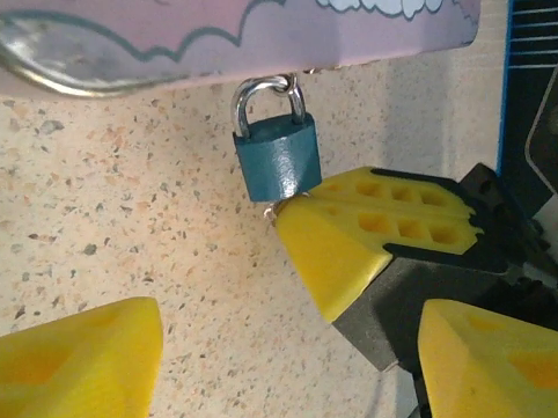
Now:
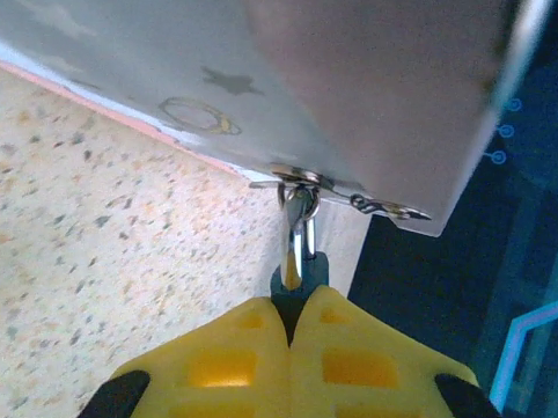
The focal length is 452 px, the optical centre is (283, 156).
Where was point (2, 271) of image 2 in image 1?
[182, 150]
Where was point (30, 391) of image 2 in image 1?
[217, 241]
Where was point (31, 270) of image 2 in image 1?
[199, 151]
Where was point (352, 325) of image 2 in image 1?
on the gripper
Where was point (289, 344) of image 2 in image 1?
on the gripper
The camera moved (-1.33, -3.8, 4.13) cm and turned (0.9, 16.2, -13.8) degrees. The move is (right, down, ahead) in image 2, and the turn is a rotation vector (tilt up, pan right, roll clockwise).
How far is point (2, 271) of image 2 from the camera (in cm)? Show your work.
In image 1: (182, 150)
Lens distortion: small
Without the rotation = (182, 150) rotated by (-0.9, -16.2, 13.8) degrees = (40, 114)
Shift in y = 114 - 271 = -157 px
Pixels from centre = 114 - 156 = -42 px
Depth = (focal length * move down - pixels from centre * move ahead) / shift = (452 * (-3.8) - (-42) * 4.13) / (-157) = (-1717.6 - (-173.46)) / (-157) = -1544.14 / (-157) = 9.8 cm
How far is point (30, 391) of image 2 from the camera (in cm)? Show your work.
In image 1: (217, 241)
Lens distortion: small
Without the rotation = (217, 241) rotated by (-0.9, -16.2, 13.8) degrees = (56, 220)
Shift in y = 220 - 391 = -171 px
Pixels from centre = 220 - 156 = 64 px
Depth = (focal length * move down - pixels from centre * move ahead) / shift = (452 * (-3.8) - 64 * 4.13) / (-171) = (-1717.6 - 264.32) / (-171) = -1981.92 / (-171) = 11.6 cm
